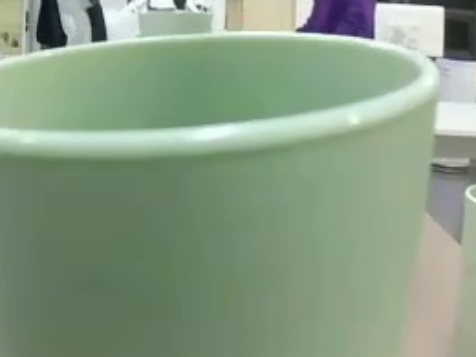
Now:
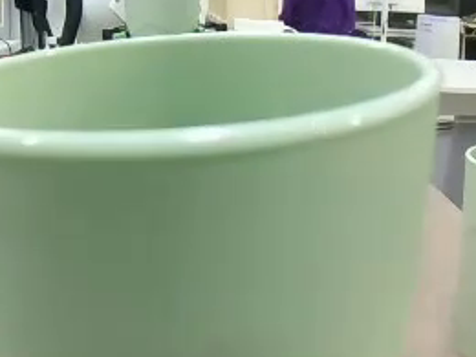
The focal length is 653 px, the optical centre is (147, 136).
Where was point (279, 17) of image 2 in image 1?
hidden
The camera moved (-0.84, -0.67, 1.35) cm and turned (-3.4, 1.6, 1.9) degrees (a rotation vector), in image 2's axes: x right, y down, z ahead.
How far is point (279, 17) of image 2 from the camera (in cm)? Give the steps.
Same point in image 1: hidden, so can't triangulate
Depth ≈ 258.2 cm
